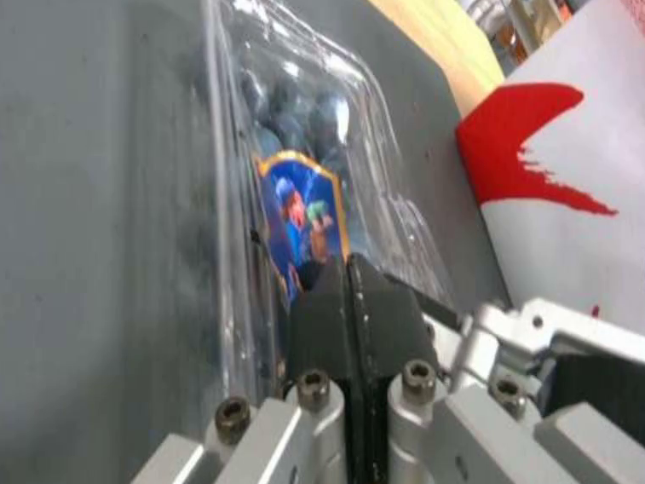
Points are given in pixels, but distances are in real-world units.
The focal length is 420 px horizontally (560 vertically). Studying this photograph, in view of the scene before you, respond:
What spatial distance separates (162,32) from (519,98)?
289mm

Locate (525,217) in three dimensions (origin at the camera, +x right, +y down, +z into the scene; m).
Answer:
(0.155, -0.014, 0.320)

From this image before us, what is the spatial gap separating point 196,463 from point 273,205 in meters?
0.090

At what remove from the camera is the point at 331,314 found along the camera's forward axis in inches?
4.67

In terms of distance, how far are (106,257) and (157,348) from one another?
0.083 feet

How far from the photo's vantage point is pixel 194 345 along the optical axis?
130 millimetres

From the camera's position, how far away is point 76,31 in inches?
5.70

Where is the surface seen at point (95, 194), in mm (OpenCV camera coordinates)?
(-70, -11, 126)

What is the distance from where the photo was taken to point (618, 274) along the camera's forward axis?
0.859ft

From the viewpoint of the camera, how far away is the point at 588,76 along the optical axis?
307 millimetres

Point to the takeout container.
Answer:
(294, 108)

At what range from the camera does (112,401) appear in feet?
0.348

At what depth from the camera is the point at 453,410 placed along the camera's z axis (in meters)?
0.083

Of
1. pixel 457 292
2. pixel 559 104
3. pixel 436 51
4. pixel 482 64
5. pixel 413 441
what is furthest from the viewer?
pixel 482 64

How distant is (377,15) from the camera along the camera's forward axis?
363 millimetres

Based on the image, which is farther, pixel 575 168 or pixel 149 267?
pixel 575 168

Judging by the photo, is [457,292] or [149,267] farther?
[457,292]

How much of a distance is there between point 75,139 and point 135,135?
0.020 metres
